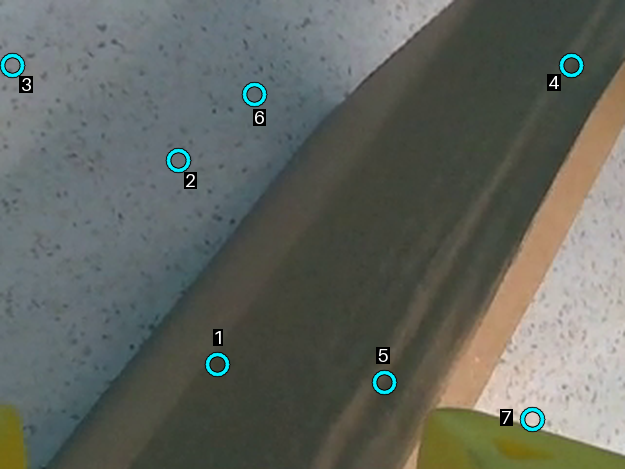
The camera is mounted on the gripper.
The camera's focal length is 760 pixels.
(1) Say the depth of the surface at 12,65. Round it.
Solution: roughly 13 inches
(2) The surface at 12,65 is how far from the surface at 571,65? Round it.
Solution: roughly 9 inches
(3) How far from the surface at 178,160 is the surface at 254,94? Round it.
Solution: roughly 2 inches
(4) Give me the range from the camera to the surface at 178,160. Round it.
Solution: roughly 14 inches
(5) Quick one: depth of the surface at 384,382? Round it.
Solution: roughly 6 inches
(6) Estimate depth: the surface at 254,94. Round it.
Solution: roughly 15 inches
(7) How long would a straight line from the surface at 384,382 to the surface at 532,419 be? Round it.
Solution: roughly 11 inches
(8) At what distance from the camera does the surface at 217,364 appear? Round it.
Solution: roughly 7 inches
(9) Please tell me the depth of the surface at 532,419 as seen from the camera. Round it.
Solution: roughly 15 inches
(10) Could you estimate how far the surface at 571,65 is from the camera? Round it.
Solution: roughly 8 inches
